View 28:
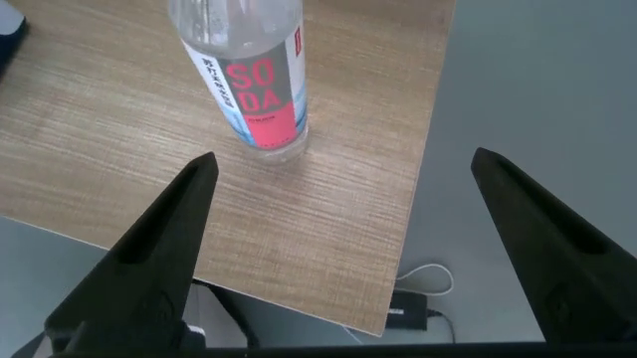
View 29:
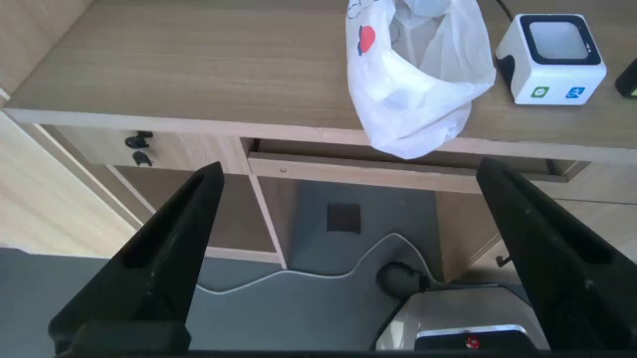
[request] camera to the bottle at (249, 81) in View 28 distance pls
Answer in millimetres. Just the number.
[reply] 152
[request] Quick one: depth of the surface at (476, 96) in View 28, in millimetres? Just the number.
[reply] 1115
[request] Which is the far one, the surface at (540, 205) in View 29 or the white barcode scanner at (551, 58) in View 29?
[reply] white barcode scanner at (551, 58) in View 29
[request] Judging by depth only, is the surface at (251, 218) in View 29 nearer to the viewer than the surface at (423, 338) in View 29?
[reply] No
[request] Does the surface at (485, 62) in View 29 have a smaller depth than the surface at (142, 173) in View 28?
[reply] No
